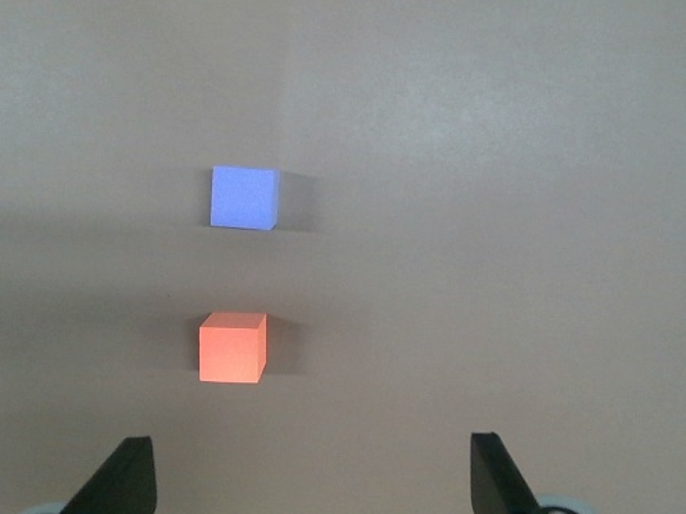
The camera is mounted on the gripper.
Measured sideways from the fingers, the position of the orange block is 107mm left.
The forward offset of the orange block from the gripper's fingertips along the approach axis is 391mm.
